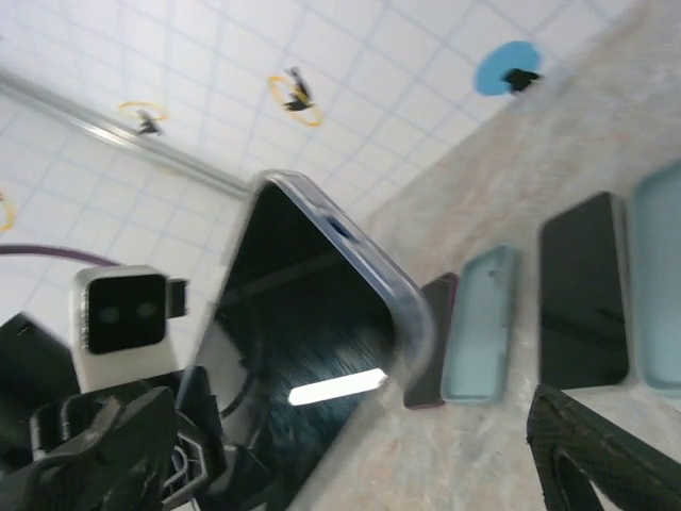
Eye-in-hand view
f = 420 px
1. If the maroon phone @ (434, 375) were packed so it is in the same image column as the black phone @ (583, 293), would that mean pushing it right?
yes
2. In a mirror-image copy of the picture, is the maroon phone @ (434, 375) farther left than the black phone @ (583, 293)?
no
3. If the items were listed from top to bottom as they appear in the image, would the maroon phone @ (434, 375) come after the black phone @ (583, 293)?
yes
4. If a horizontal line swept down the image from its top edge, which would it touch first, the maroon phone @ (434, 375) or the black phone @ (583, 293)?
the black phone
